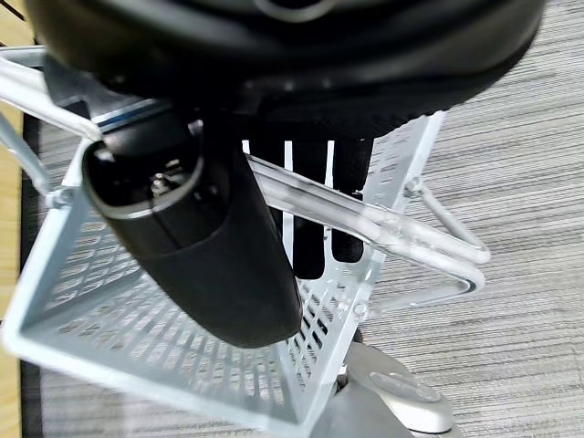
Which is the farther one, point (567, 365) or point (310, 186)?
point (567, 365)

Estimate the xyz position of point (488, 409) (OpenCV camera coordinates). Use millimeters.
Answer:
(366, 336, 508)

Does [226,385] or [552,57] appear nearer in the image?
[226,385]

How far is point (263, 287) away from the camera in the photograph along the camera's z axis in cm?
8.2

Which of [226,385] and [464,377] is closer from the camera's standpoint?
[226,385]

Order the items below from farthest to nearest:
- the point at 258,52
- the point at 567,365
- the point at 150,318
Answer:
1. the point at 567,365
2. the point at 150,318
3. the point at 258,52

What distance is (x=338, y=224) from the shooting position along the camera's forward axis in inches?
4.23

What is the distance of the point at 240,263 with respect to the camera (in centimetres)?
7.2

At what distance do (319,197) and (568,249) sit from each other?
2.251 ft

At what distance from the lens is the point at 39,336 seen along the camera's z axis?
21.0 cm

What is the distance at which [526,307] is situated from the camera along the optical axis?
52.9 centimetres

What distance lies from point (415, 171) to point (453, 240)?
0.103 m

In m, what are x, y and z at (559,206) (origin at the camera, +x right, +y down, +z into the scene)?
(0.539, -0.042, 0.551)

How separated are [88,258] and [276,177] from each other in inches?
8.66

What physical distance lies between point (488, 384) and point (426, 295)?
1.556ft

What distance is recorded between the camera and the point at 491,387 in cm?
51.4

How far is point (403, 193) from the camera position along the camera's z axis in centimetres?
20.5

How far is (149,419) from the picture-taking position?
59.3 cm

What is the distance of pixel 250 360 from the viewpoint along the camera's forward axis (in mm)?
276

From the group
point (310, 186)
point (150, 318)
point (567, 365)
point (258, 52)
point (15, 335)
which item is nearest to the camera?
point (258, 52)

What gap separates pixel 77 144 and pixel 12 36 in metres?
0.311

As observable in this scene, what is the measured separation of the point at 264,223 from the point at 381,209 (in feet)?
0.179

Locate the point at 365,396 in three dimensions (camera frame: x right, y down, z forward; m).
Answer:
(0.060, 0.137, 0.224)
